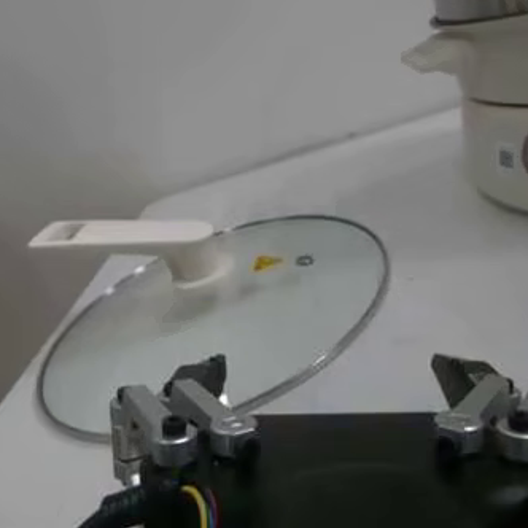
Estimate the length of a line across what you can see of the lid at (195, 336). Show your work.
Real span ≈ 27.7 cm
Edges: (40, 401), (387, 258)
Span in pixels = √((387 − 40)² + (401 − 258)²) = 375 px
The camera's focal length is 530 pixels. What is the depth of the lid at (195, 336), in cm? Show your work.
Depth = focal length × real span / span in pixels = 530 × 27.7 / 375 = 39.1 cm
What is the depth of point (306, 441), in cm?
15.4
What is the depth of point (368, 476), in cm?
13.7
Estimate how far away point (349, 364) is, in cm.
31.5
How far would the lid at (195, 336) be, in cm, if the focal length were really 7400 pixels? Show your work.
Depth = focal length × real span / span in pixels = 7400 × 27.7 / 375 = 546.6 cm
